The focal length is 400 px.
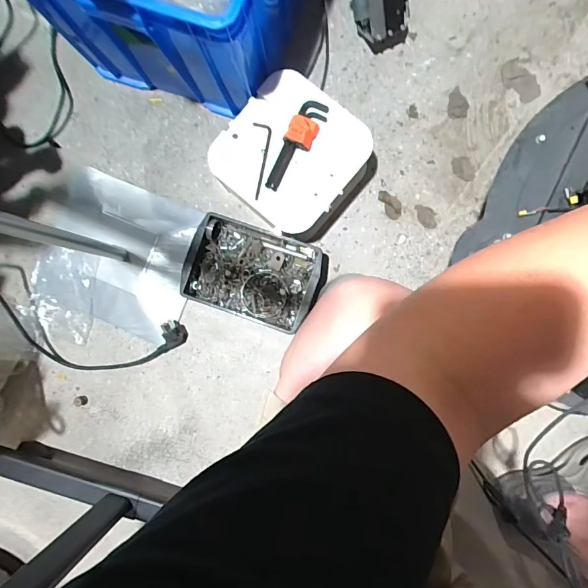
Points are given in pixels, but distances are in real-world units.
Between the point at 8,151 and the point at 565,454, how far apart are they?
1.381 meters

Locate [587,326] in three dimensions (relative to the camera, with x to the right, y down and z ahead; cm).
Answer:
(15.1, 1.7, 20.4)

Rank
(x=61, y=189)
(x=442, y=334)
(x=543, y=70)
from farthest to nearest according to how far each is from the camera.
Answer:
(x=61, y=189), (x=543, y=70), (x=442, y=334)

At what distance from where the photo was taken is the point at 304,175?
0.721 meters

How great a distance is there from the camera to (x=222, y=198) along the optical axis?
2.806ft

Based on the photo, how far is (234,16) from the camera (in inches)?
21.59

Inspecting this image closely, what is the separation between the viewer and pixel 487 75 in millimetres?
798

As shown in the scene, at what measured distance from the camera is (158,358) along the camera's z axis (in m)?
0.841

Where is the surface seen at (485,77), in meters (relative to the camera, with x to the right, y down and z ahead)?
(0.386, -0.437, 0.799)

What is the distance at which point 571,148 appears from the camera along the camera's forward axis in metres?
0.629

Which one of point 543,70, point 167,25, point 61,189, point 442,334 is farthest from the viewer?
point 61,189

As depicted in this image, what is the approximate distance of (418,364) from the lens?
0.202 m

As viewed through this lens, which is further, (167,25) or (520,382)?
(167,25)

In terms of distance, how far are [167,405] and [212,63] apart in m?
0.660

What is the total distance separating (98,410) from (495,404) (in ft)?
2.816

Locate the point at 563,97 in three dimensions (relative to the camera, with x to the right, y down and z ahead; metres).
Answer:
(0.430, -0.315, 0.633)

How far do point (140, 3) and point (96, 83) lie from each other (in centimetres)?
39.3

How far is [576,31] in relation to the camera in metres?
0.785

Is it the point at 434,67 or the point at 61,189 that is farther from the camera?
the point at 61,189

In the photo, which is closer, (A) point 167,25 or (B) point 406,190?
(A) point 167,25

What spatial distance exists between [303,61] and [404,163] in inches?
12.01

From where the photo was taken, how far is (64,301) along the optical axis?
33.59 inches

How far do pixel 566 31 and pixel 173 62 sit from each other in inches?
30.20
